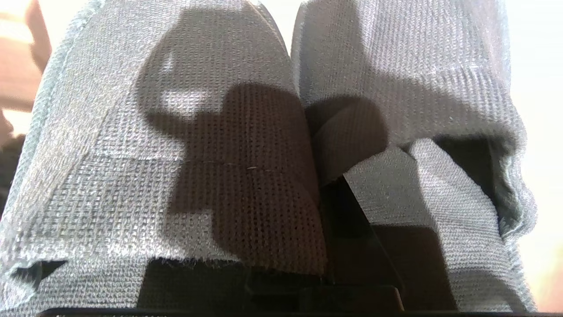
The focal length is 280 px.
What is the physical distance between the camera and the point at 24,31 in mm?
384

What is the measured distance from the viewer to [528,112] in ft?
1.367

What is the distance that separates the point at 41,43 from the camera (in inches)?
15.33

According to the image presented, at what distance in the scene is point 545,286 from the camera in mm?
535

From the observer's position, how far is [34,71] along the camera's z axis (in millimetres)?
403

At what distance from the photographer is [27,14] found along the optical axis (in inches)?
14.81

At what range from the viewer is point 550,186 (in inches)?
18.08
